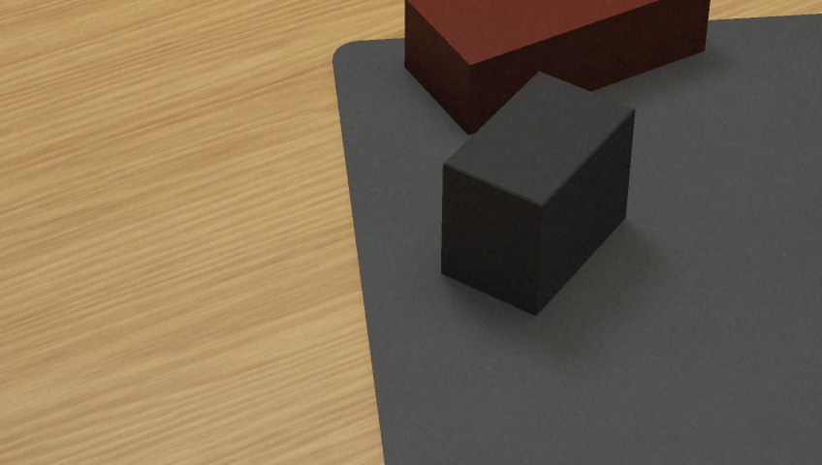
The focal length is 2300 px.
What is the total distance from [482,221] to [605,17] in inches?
6.11

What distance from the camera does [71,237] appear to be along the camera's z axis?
1.01 m

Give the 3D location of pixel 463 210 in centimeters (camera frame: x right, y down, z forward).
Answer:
(2.2, -0.9, 95.7)

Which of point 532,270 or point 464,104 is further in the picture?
point 464,104

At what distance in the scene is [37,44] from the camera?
111.6 cm

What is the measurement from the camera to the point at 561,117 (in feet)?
3.19

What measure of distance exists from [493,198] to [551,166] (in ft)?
0.09

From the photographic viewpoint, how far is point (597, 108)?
976mm

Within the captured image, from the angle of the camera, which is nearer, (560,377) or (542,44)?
(560,377)

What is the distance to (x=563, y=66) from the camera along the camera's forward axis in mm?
1066

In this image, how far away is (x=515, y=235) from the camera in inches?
37.31

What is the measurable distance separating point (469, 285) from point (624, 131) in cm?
9.3

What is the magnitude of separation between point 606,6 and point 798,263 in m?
0.16

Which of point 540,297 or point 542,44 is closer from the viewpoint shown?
point 540,297

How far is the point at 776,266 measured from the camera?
0.99 meters

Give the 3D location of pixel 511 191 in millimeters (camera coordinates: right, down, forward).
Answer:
(41, -17, 935)

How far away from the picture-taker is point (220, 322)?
97.0 centimetres

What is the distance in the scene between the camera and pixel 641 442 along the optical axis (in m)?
0.92

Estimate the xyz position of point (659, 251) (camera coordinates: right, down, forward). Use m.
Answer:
(0.108, 0.008, 1.001)

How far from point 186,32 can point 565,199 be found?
26.2 cm

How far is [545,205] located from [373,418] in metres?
0.11
